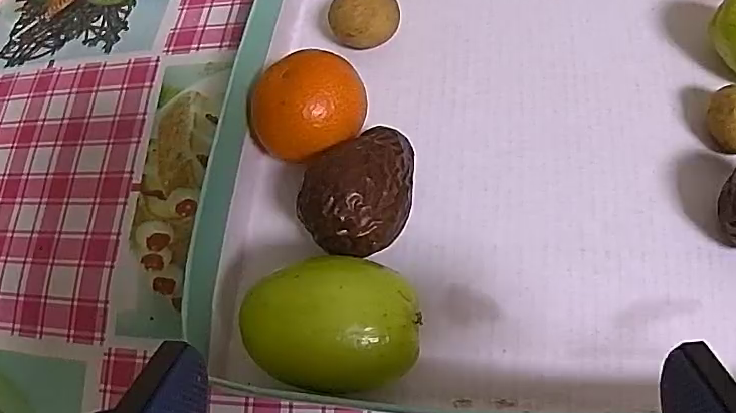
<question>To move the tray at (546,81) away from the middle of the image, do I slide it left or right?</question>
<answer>right</answer>
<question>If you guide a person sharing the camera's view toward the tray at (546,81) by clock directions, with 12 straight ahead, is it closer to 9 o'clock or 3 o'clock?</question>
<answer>3 o'clock</answer>
